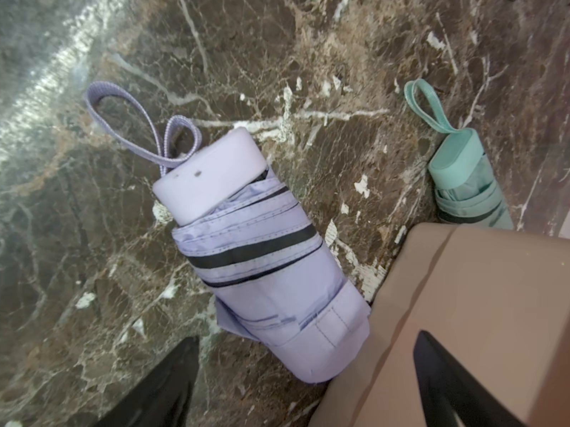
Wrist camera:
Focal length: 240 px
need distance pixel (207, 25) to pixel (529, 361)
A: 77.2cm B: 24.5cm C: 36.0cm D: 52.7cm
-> B
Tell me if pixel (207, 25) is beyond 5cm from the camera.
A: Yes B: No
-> A
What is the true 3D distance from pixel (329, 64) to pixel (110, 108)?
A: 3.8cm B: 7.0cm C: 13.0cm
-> C
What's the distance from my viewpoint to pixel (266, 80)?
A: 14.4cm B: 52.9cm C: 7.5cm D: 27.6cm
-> A
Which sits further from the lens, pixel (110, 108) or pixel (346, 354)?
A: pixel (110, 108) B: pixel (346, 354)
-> B
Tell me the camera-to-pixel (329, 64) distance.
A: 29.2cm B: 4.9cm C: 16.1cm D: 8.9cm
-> C
